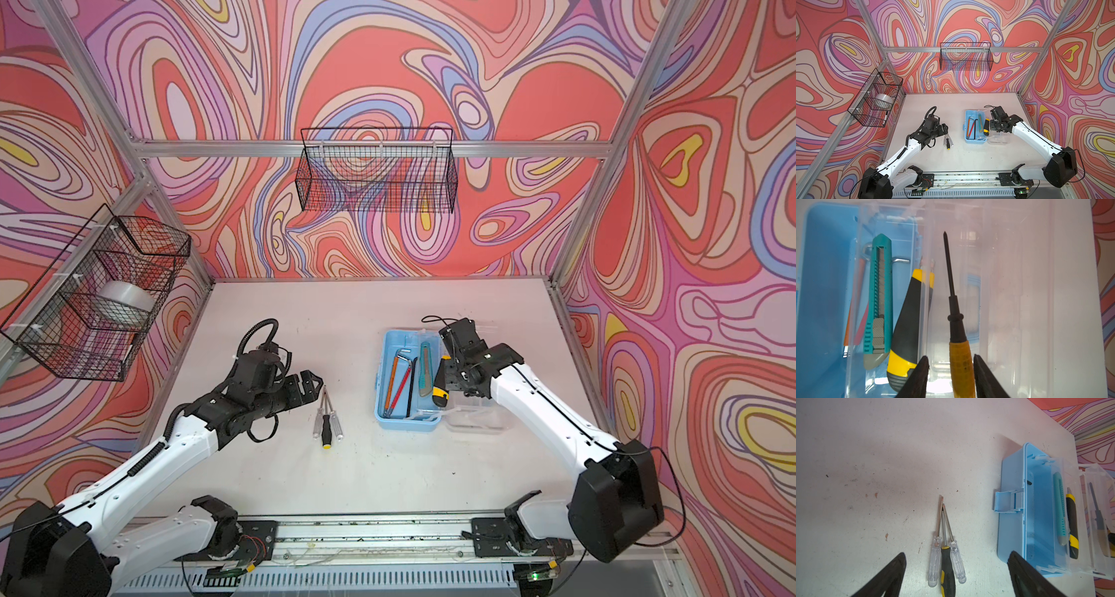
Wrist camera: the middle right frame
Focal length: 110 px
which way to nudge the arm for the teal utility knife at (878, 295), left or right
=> Compared with the jaws, the teal utility knife at (878, 295) is off to the left.
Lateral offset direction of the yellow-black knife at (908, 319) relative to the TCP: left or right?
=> Relative to the gripper, the yellow-black knife at (908, 319) is on the left.
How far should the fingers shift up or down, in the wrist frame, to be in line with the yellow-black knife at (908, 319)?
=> The up/down move of the end effector in its own frame that lines it up with the yellow-black knife at (908, 319) is 0.3 cm up.
